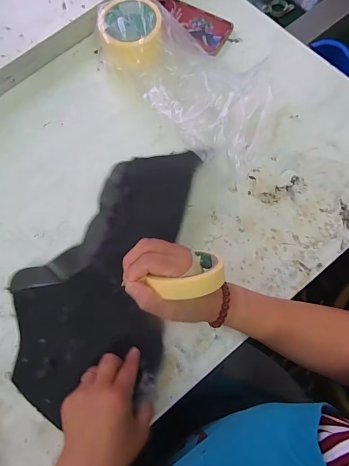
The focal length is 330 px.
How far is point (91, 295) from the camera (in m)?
0.415
